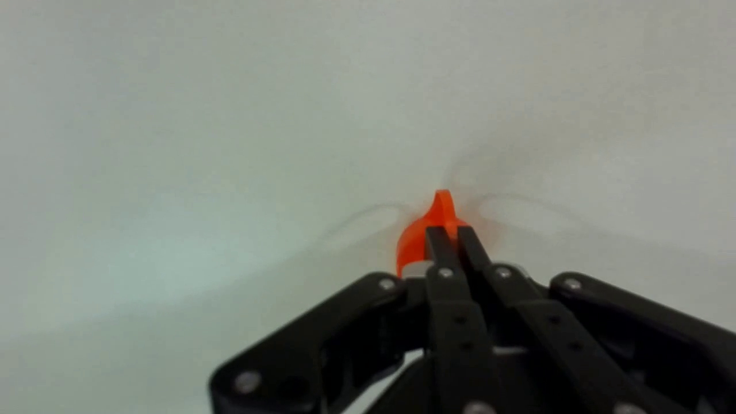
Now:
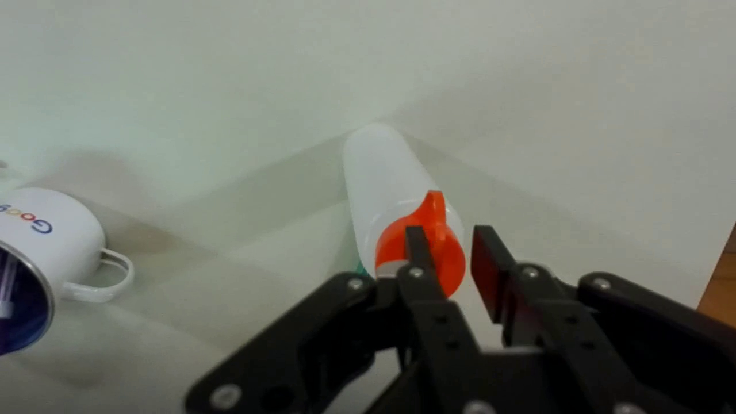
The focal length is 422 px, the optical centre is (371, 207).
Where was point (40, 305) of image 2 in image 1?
out of view
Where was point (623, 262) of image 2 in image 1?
out of view
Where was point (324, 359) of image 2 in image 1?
on the gripper
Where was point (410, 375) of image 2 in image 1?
on the gripper
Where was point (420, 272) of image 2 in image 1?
on the gripper
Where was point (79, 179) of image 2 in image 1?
out of view
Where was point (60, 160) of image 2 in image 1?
out of view
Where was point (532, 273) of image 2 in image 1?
on the gripper
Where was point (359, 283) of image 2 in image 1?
on the gripper
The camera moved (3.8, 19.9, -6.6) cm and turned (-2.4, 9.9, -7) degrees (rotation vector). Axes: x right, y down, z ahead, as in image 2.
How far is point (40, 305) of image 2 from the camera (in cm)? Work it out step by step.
In image 1: out of view, so can't triangulate
Depth by eye ≈ 30.2 cm
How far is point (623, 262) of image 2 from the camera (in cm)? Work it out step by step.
In image 1: out of view, so can't triangulate
Depth by eye ≈ 41.9 cm
